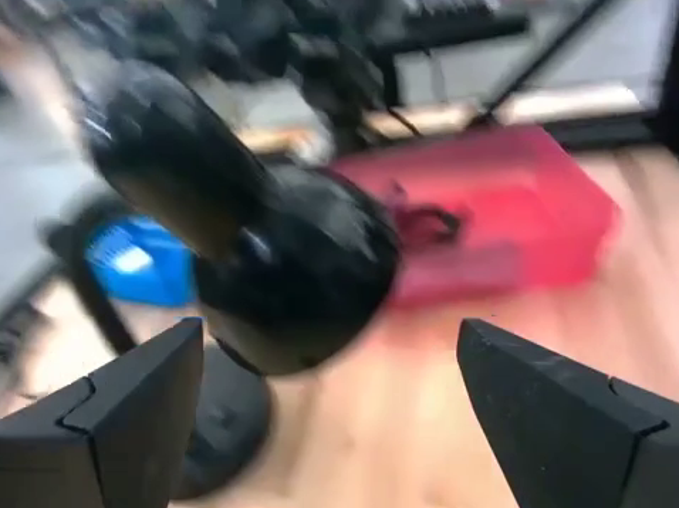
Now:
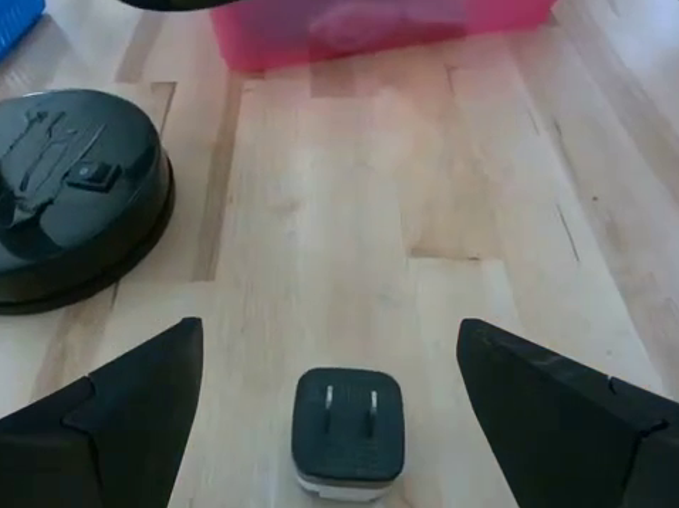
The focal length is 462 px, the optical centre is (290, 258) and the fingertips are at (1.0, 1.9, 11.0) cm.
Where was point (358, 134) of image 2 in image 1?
[411, 383]
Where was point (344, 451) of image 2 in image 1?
out of view
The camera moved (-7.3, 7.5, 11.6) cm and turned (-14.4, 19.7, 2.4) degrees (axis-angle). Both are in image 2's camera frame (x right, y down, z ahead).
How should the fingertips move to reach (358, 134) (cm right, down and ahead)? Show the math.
Same point in image 1: (411, 383)
Lens distortion: small
Corrected for the turn = (411, 383) rotated by (14.4, -19.7, -2.4) degrees = (250, 260)
Disparity in y = 260 - 134 = 126 px
Pixels from centre = 260 - 258 = 2 px
Depth = (focal length · move down - pixels from centre · move ahead) / disparity = (462 · 7.5 - 2 · 11.6) / 126 = (3465 - 23.2) / 126 = 3441.8 / 126 = 27.3 cm
Right of the camera = (x - centre x) · depth / focal length = (358 - 290) · 27.3 / 462 = 4.0 cm
Down from the camera = (y - centre y) · depth / focal length = (134 - 258) · 27.3 / 462 = -7.3 cm
Offset = (right, down, depth) - fingertips = (4.0, -7.3, 27.3) - (1.0, 1.9, 11.0) = (3.0, -9.2, 16.3) cm
Is that point where the fingertips would close? no
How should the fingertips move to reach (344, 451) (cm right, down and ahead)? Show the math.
Same point in image 1: out of view, so can't triangulate
Depth ≈ 13.2 cm
Right of the camera = (x - centre x) · depth / focal length = (344 - 290) · 13.2 / 462 = 1.5 cm
Down from the camera = (y - centre y) · depth / focal length = (451 - 258) · 13.2 / 462 = 5.5 cm
Offset = (right, down, depth) - fingertips = (1.5, 5.5, 13.2) - (1.0, 1.9, 11.0) = (0.5, 3.6, 2.2) cm
Is that point where the fingertips would close? no
